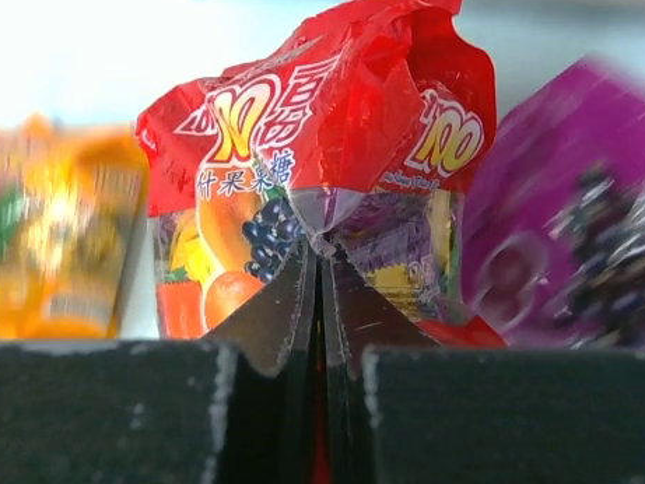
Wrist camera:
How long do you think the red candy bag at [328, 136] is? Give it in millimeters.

It measures roughly 115 millimeters.

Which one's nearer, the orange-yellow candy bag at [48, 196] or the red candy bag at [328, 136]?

I'd say the red candy bag.

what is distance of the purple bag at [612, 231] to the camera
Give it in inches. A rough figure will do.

Depth: 8 inches.

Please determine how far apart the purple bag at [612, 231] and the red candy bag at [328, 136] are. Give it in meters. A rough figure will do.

The distance is about 0.13 meters.

